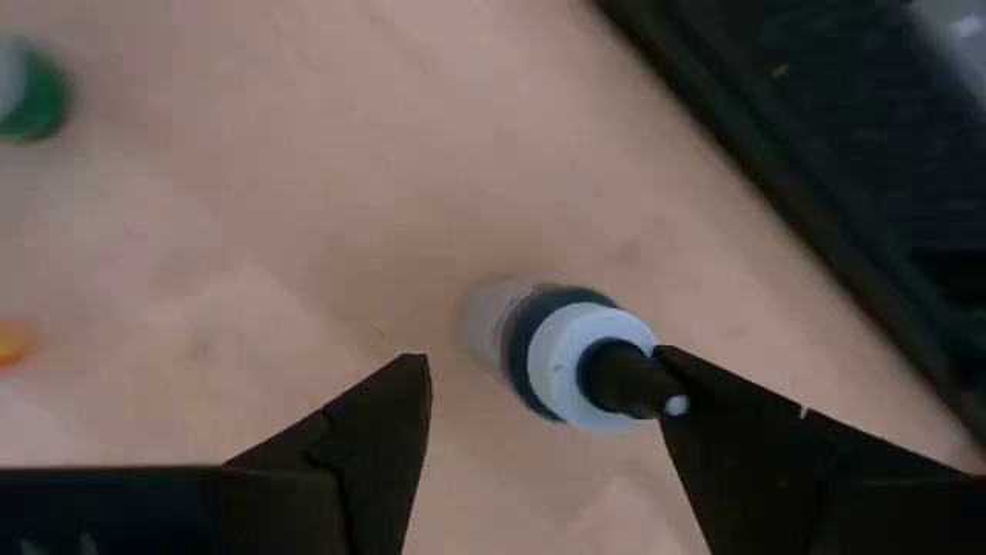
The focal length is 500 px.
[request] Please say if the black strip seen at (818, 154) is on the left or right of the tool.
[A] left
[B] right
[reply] B
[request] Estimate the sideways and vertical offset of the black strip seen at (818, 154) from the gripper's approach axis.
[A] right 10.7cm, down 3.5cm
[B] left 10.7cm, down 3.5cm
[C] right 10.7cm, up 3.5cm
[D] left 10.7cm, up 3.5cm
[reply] C
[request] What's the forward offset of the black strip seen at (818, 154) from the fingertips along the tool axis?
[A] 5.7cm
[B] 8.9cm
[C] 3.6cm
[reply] B
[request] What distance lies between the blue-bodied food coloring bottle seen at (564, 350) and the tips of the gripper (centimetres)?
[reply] 0.9cm
